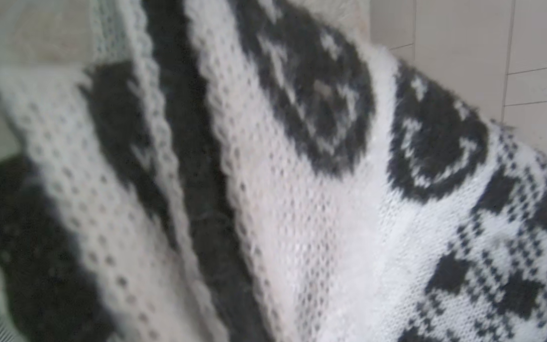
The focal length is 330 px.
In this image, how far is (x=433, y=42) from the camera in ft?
1.935

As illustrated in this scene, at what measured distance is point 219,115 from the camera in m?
0.068

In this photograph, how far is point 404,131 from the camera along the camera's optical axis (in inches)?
4.86

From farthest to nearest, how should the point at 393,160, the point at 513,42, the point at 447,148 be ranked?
the point at 513,42
the point at 447,148
the point at 393,160

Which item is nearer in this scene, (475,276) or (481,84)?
(475,276)

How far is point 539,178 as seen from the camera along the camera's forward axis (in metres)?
0.180

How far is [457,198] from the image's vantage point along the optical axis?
5.94 inches

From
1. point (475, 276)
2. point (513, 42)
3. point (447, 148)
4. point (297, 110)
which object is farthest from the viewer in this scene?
point (513, 42)

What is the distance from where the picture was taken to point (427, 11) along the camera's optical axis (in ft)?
1.941

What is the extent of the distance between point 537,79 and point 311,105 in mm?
553

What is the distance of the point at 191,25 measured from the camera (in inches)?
2.75

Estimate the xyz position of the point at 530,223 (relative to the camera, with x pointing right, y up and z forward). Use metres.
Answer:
(0.131, -0.026, 0.177)

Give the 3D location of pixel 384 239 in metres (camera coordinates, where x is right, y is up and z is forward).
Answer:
(0.042, -0.025, 0.129)

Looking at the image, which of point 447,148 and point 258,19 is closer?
point 258,19

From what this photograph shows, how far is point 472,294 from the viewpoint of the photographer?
168mm

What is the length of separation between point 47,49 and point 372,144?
0.819 feet

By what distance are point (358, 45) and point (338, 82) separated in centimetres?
2.1

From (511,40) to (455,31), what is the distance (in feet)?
0.255

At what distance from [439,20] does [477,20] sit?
0.175 feet

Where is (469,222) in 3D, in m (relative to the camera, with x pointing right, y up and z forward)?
(0.090, -0.023, 0.158)

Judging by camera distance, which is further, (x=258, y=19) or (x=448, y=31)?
(x=448, y=31)

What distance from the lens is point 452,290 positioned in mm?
163
